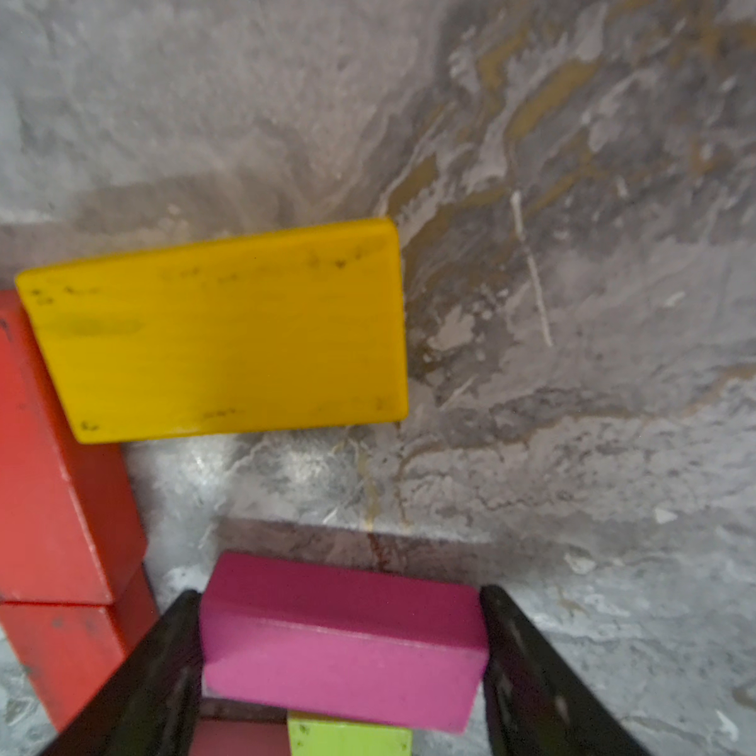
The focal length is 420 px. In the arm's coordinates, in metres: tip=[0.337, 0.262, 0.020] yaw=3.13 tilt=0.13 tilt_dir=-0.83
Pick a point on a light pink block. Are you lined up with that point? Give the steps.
Light pink block: at (349, 644)
Spot straight below the gripper: (347, 615)
Gap right in the image ≈ 0.001 m
Gap up in the image ≈ 0.004 m
Image right, in the arm's axes = (cos(yaw), sin(yaw)) = (cos(3.13), sin(3.13)) = (-1.000, 0.012)
Image up, in the arm's axes = (-sin(yaw), cos(yaw)) = (-0.012, -1.000)
Move = gap right × image right + gap up × image up = 0.001 × (-1.000, 0.012) + 0.004 × (-0.012, -1.000) = (-0.001, -0.004) m
New position = tip + move = (0.337, 0.262) + (-0.001, -0.004) = (0.336, 0.258) m
Distance to move = √((-0.001)² + (-0.004)²) = 0.004 m
Lined up (within 0.02 m)? 0.004 < 0.02, so yes
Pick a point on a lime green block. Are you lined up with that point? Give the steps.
Lime green block: at (315, 728)
Spot straight below the gripper: (347, 615)
Gap right in the image ≈ -0.007 m
Gap up in the image ≈ -0.027 m
Image right, in the arm's axes = (cos(yaw), sin(yaw)) = (cos(3.13), sin(3.13)) = (-1.000, 0.012)
Image up, in the arm's axes = (-sin(yaw), cos(yaw)) = (-0.012, -1.000)
Move = gap right × image right + gap up × image up = -0.007 × (-1.000, 0.012) + (-0.027) × (-0.012, -1.000) = (0.007, 0.027) m
New position = tip + move = (0.337, 0.262) + (0.007, 0.027) = (0.344, 0.289) m
Distance to move = √(0.007² + 0.027²) = 0.028 m
Lined up (within 0.02 m)? 0.028 ≥ 0.02, so no
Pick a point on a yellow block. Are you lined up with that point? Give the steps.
Yellow block: at (244, 334)
Spot straight below the gripper: (347, 615)
Gap right in the image ≈ -0.016 m
Gap up in the image ≈ 0.064 m
Image right, in the arm's axes = (cos(yaw), sin(yaw)) = (cos(3.13), sin(3.13)) = (-1.000, 0.012)
Image up, in the arm's axes = (-sin(yaw), cos(yaw)) = (-0.012, -1.000)
Move = gap right × image right + gap up × image up = -0.016 × (-1.000, 0.012) + 0.064 × (-0.012, -1.000) = (0.015, -0.064) m
New position = tip + move = (0.337, 0.262) + (0.015, -0.064) = (0.352, 0.198) m
Distance to move = √(0.015² + (-0.064)²) = 0.066 m
Lined up (within 0.02 m)? 0.066 ≥ 0.02, so no
